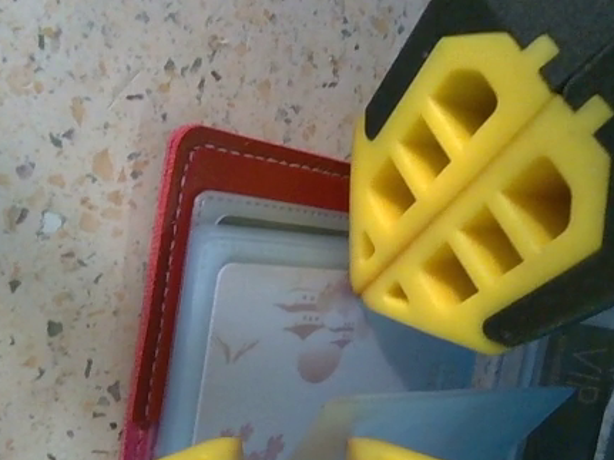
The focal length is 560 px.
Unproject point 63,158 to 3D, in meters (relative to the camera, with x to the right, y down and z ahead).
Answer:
(-0.042, -0.012, 0.095)

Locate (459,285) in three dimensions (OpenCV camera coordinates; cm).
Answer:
(2.7, 1.0, 9.9)

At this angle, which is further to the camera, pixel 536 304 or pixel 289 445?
pixel 289 445

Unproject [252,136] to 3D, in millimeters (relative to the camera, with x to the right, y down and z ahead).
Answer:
(-11, -20, 118)

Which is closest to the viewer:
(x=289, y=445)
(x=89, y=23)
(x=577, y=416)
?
(x=89, y=23)

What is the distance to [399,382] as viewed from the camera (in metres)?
0.14

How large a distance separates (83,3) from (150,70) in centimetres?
1.5

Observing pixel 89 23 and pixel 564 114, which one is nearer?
pixel 564 114

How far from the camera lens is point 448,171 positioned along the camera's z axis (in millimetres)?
90

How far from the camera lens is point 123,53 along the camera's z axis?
10.0 cm

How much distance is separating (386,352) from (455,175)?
0.06 metres

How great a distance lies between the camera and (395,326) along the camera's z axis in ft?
0.44

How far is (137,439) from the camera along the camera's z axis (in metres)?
0.11

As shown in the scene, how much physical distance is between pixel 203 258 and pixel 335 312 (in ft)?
0.11

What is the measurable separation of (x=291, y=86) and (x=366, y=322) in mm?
55

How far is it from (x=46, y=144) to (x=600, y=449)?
0.19 metres

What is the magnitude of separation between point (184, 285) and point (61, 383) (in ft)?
0.09

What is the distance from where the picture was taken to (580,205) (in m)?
0.07

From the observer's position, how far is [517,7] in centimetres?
7.6

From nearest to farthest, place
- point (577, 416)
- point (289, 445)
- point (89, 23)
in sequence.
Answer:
point (89, 23)
point (289, 445)
point (577, 416)

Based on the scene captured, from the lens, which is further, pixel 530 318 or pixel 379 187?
pixel 379 187

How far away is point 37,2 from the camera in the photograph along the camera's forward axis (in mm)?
90

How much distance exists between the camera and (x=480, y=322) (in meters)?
0.09
